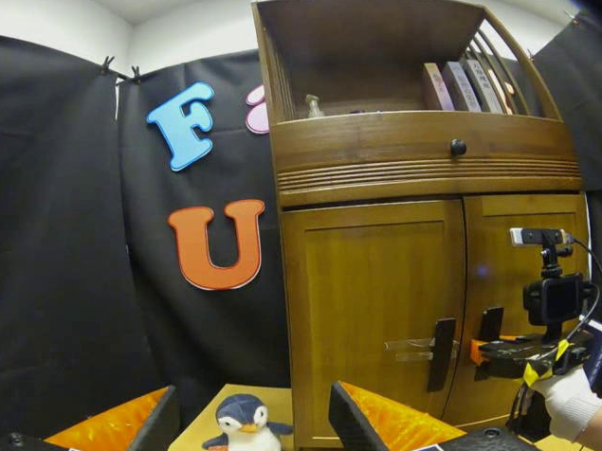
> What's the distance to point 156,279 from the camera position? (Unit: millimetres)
903 millimetres
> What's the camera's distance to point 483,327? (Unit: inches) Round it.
16 inches
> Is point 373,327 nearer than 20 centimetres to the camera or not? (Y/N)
N
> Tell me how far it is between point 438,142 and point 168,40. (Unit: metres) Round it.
1.34 metres
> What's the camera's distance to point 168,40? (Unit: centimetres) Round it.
108 centimetres
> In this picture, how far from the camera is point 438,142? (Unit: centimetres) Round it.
42 centimetres
